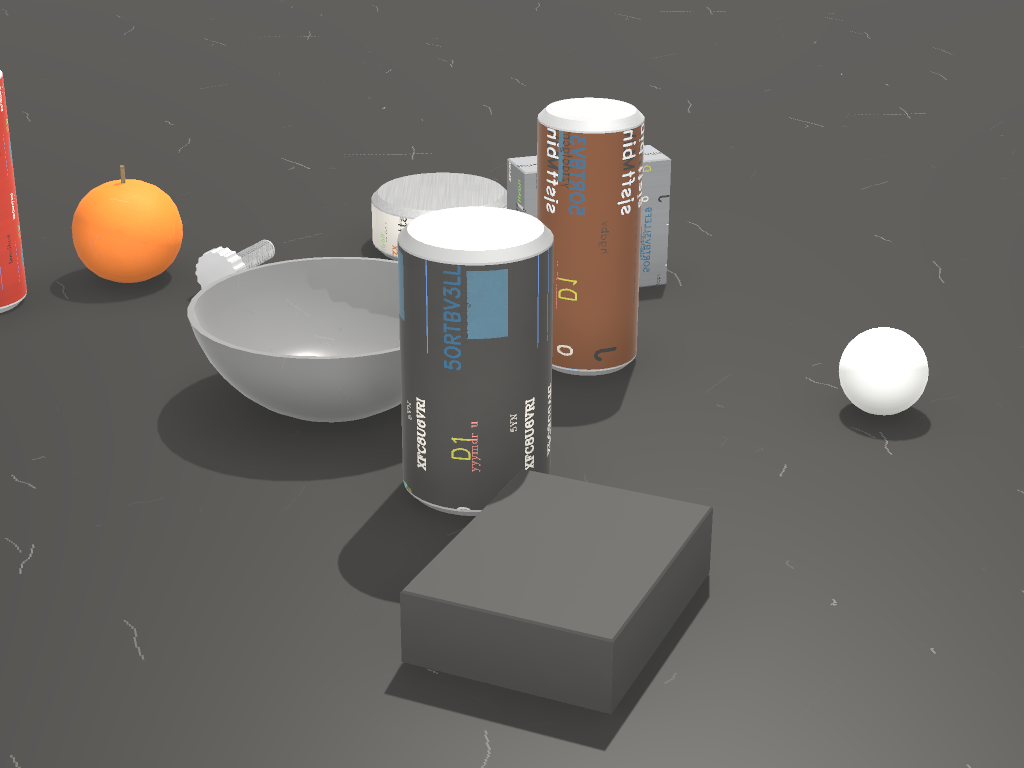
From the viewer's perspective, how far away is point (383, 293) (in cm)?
93.4

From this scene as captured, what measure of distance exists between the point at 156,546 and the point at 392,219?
1.188 feet

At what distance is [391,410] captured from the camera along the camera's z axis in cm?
88.0

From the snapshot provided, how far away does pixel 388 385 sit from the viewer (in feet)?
2.739

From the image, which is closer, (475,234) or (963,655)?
(963,655)

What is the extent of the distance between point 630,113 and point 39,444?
326mm

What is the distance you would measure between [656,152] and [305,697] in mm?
474

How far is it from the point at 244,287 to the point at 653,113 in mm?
559

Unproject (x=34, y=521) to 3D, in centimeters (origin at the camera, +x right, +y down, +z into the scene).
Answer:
(-20.6, 5.9, 77.3)

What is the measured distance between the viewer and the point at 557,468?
0.822m

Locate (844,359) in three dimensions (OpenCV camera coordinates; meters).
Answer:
(0.161, -0.012, 0.867)

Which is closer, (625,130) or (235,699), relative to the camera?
(235,699)

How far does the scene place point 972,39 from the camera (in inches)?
64.24

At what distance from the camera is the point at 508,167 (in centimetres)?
101.2

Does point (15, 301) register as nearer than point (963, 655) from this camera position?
No

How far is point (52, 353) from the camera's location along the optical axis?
94.5cm

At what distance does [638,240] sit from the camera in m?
0.905
